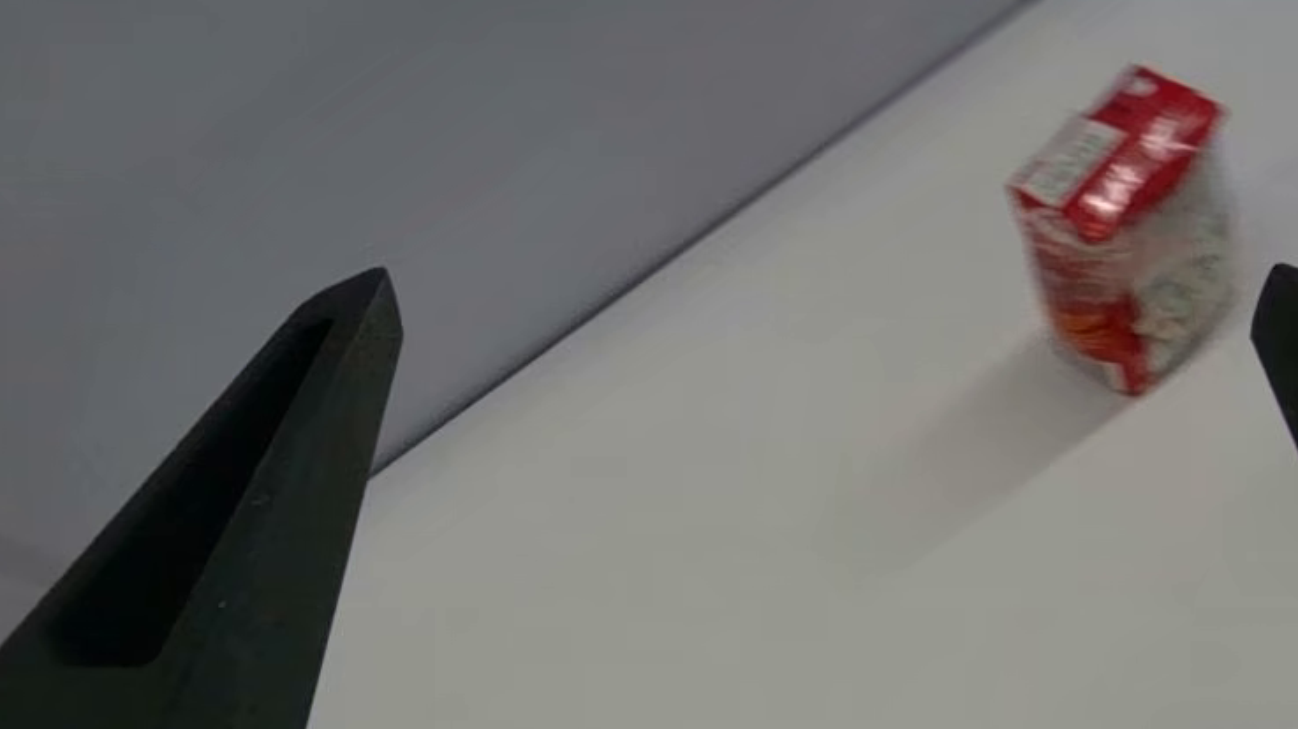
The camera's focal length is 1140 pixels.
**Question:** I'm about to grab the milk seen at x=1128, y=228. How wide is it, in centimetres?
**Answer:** 6.4cm

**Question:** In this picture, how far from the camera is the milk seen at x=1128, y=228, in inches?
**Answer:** 10.9in

